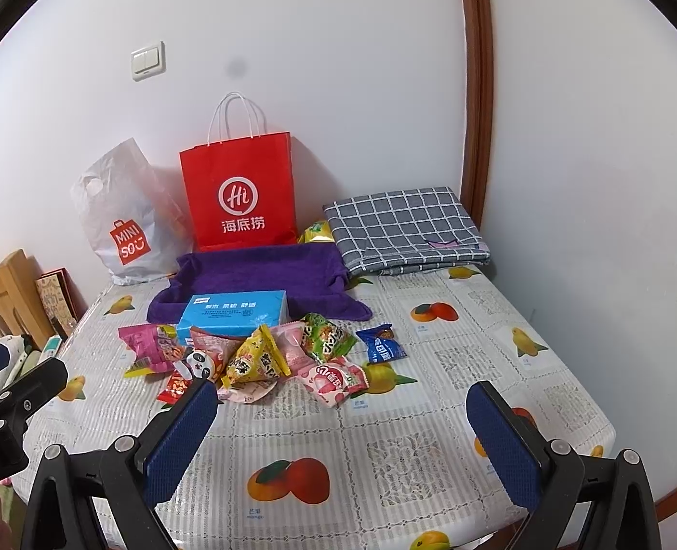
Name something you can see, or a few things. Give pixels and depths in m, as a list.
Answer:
- fruit-print tablecloth (384, 451): 0.269 m
- blue tissue box (235, 314): 0.386 m
- yellow triangular pack (257, 362): 0.324 m
- green pack (326, 338): 0.388 m
- small blue packet (382, 347): 0.382 m

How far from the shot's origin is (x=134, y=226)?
1.715 feet

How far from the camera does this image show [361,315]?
1.508ft

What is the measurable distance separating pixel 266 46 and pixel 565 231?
0.739 m

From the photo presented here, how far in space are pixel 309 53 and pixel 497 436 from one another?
727 mm

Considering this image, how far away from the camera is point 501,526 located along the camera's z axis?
0.569 ft

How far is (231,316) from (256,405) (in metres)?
0.124

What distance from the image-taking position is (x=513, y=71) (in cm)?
47.0

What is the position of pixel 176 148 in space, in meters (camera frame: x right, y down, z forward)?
(-0.385, -0.309, 0.590)

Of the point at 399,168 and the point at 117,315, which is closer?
the point at 117,315

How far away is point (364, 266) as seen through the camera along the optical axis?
0.555 metres

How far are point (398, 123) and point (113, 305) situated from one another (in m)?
0.778

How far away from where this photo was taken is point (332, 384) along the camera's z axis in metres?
0.333

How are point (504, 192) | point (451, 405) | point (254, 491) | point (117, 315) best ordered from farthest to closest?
point (504, 192) > point (117, 315) > point (451, 405) > point (254, 491)

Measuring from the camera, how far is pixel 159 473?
0.057 m

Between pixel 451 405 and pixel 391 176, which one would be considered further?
pixel 391 176

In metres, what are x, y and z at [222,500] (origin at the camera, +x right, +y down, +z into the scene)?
(-0.117, 0.219, 0.214)

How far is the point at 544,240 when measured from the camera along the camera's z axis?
52.1 centimetres
